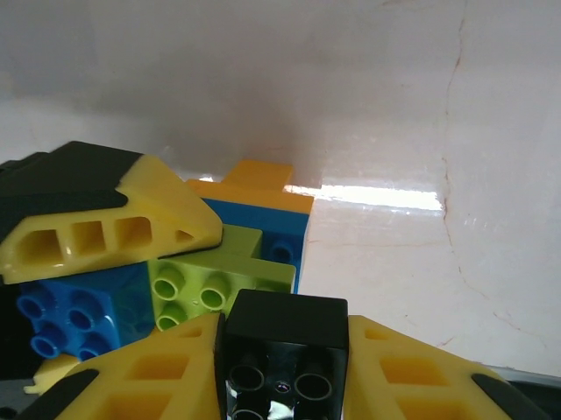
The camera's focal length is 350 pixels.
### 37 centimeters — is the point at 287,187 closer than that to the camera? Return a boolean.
True

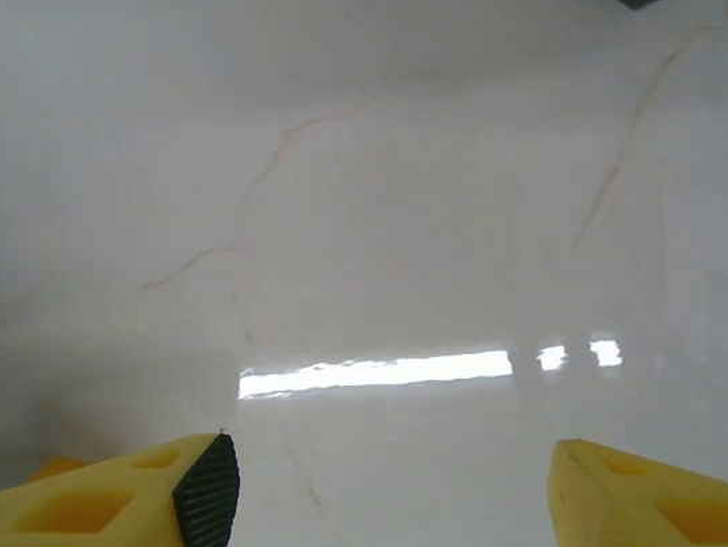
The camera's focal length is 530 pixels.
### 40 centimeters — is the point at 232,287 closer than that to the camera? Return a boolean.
True

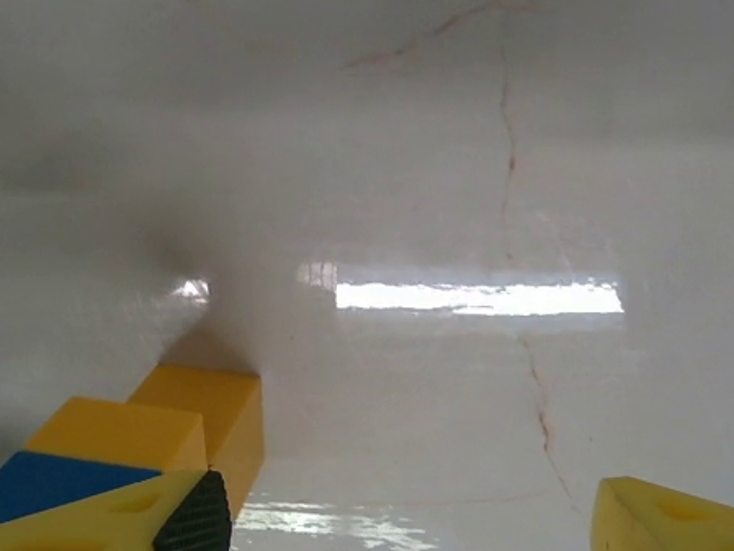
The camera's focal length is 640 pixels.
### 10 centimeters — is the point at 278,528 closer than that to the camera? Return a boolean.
False

